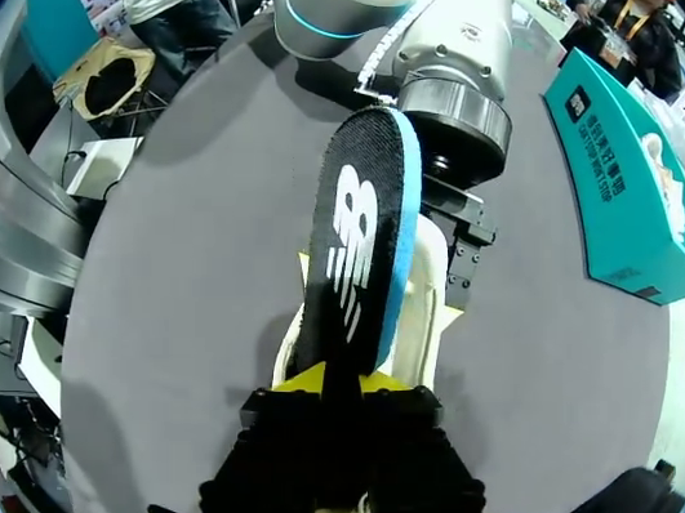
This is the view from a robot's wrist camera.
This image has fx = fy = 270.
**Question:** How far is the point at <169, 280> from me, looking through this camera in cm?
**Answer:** 22.7

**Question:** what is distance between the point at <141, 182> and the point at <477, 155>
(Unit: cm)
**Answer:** 35.3

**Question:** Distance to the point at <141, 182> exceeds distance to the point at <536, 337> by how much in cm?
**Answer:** 5.0

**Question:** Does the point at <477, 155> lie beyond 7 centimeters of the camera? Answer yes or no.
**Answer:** yes

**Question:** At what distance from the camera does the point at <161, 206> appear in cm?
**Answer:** 25.3

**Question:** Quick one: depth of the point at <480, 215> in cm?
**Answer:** 17.1

